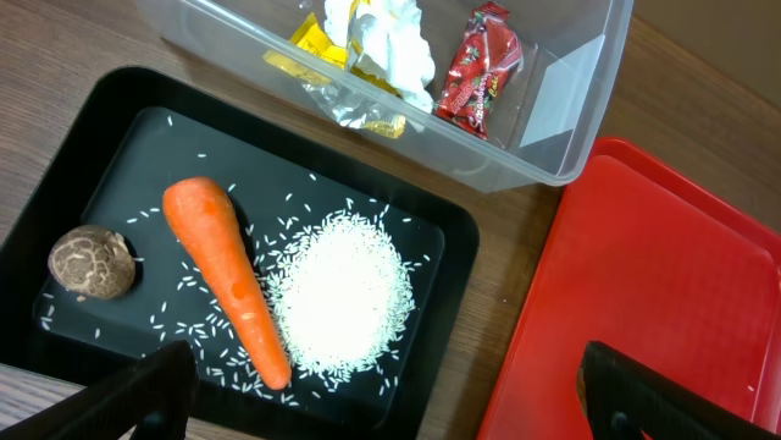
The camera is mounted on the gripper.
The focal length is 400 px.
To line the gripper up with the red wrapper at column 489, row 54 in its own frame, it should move 8.0 cm right and 5.3 cm up.
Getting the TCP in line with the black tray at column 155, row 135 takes 16.6 cm left and 0.5 cm up.
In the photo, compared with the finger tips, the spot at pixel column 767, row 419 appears lower.
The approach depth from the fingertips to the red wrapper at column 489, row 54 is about 27.6 cm.
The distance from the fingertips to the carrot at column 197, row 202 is 19.5 cm.
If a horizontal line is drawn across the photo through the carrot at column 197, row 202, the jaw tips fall below it.
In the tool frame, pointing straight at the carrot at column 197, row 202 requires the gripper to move down.
